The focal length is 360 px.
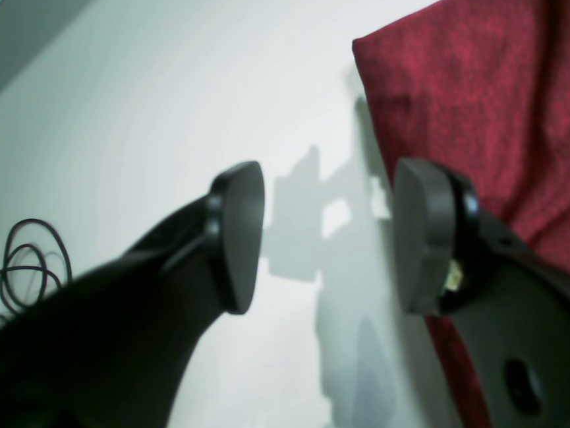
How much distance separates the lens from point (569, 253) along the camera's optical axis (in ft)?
0.457

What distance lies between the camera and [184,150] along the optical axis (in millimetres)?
277

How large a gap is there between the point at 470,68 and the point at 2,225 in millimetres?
479

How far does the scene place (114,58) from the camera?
0.323 meters

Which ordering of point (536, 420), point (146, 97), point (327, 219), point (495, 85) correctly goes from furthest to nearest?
point (146, 97)
point (327, 219)
point (495, 85)
point (536, 420)

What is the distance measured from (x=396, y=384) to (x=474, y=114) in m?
0.146

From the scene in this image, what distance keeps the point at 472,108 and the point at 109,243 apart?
29.8 centimetres

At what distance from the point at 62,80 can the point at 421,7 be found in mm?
334

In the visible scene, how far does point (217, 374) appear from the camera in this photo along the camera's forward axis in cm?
26.1

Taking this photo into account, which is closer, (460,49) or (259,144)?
(460,49)

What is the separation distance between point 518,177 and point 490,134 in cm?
2.4

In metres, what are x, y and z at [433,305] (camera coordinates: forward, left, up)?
(0.087, -0.038, -0.023)

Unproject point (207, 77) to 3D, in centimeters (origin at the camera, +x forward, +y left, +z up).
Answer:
(26.4, 5.3, 9.7)

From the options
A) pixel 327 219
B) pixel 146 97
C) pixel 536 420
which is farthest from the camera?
pixel 146 97

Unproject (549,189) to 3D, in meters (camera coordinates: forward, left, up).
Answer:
(0.143, -0.118, 0.011)

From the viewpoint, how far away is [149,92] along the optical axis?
0.977 feet

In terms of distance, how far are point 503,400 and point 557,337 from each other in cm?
2.5

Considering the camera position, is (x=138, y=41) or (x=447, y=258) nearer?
(x=447, y=258)

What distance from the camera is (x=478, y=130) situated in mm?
158

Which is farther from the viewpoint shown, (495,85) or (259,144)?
(259,144)

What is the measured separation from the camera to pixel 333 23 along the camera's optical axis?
8.17 inches

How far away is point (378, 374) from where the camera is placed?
0.193 metres

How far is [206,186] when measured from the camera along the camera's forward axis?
26.4cm
